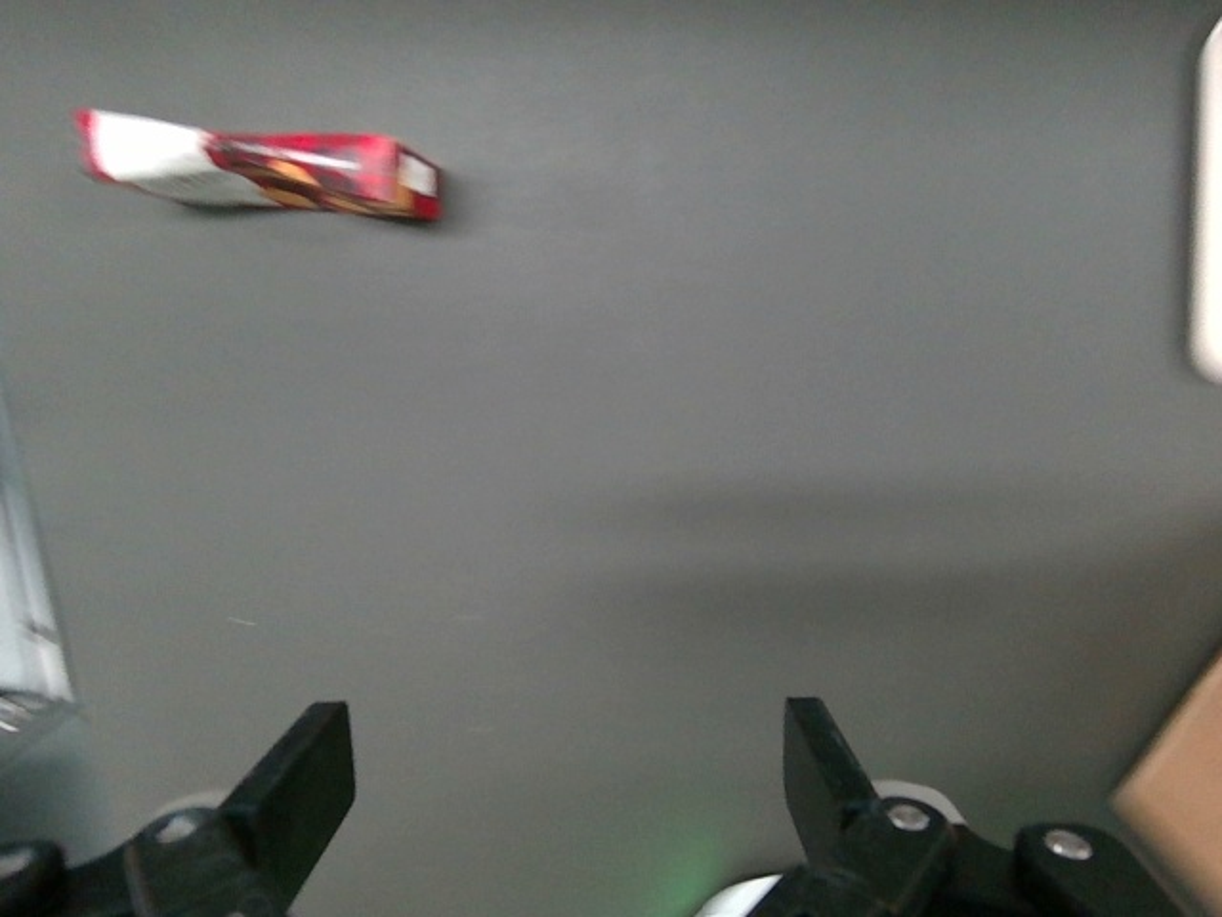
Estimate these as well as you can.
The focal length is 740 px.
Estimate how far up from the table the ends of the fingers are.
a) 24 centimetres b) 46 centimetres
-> b
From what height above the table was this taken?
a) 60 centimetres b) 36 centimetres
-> a
